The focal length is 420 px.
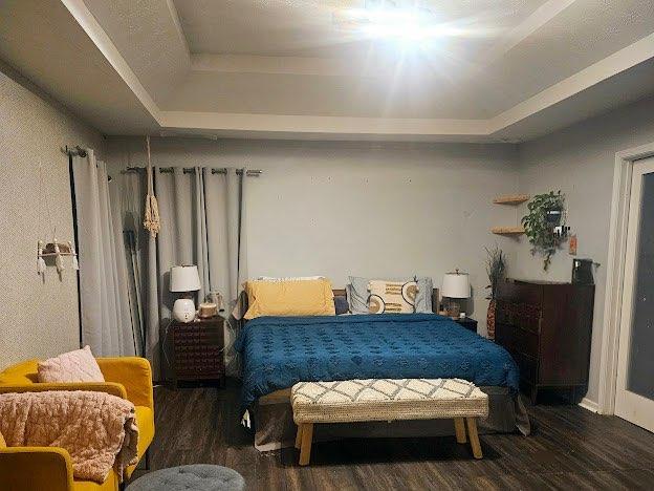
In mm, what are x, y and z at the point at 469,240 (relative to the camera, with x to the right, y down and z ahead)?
(1543, -51, 4539)

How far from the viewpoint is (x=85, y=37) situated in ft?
6.39

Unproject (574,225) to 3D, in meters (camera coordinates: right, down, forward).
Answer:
(2.16, -0.18, 3.64)

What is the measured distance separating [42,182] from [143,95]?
0.92 m

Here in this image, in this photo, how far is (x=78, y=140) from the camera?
3.22 m

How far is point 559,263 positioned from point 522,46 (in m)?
2.00

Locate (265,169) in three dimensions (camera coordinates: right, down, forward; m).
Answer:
(-0.62, -0.77, 4.23)

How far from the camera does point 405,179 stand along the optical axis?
443 cm

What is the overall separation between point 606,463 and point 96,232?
3737 millimetres

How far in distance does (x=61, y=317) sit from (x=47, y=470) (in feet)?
4.94

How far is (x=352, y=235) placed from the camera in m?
4.39

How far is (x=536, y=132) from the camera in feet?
13.0

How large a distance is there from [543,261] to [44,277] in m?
4.10

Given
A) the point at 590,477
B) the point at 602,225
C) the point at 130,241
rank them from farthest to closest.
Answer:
1. the point at 130,241
2. the point at 602,225
3. the point at 590,477

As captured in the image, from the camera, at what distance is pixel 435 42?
2.86 metres

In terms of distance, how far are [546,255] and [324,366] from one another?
2.58 metres

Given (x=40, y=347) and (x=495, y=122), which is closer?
(x=40, y=347)

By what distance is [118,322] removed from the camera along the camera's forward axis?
3.43m

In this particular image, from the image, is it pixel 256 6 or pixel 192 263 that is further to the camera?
pixel 192 263

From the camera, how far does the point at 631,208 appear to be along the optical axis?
3158 mm

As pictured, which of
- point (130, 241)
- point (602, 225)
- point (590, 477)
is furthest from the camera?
point (130, 241)

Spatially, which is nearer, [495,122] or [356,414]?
[356,414]

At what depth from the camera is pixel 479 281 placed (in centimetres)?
458
